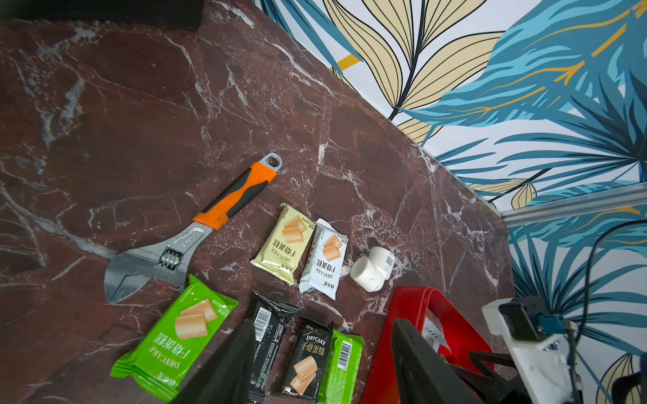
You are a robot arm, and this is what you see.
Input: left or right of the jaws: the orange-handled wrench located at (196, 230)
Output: Left
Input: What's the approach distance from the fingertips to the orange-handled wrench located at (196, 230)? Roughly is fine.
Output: 12 cm
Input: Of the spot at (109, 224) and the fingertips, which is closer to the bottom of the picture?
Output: The fingertips
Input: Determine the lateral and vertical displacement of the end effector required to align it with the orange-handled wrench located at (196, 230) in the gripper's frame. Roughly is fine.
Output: 12 cm left, then 4 cm down
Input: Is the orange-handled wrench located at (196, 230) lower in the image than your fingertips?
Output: No
